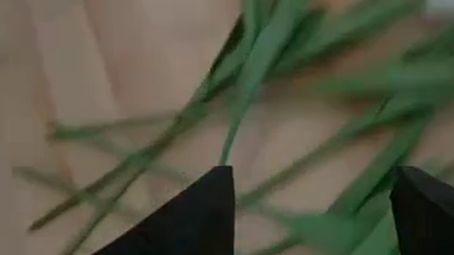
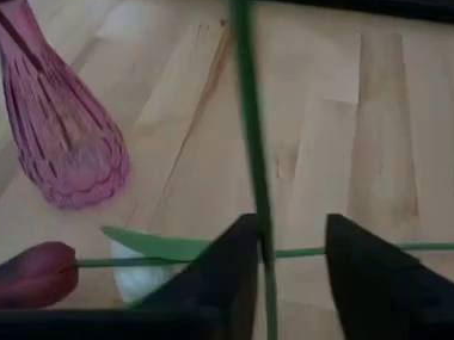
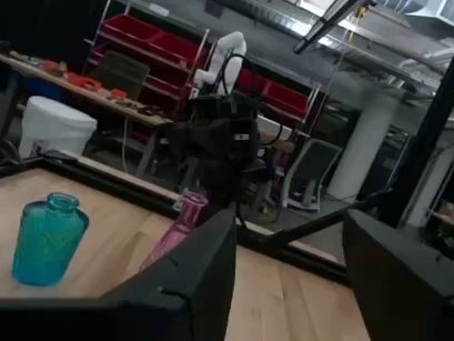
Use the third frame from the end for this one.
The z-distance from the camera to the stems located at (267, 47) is 0.276 m.
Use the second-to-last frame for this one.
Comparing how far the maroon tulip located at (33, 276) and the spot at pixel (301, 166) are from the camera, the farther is the spot at pixel (301, 166).
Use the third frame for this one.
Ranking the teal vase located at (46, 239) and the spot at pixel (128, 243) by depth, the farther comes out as the spot at pixel (128, 243).
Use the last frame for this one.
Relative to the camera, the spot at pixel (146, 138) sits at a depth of 3.379 m.
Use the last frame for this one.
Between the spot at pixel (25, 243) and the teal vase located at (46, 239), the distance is 0.024 m.
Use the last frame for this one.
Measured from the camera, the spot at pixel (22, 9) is 3.779 m away.
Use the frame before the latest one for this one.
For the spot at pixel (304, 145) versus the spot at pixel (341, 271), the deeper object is the spot at pixel (304, 145).
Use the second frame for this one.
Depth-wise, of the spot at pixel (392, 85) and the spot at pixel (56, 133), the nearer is the spot at pixel (56, 133).
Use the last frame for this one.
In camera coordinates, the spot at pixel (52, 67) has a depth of 2.918 m.
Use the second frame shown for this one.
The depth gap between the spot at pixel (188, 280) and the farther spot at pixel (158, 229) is 0.202 m.
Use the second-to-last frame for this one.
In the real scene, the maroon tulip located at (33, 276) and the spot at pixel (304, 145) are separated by 0.207 m, point to point.
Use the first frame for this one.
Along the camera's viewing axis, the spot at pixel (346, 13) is 0.266 m out.
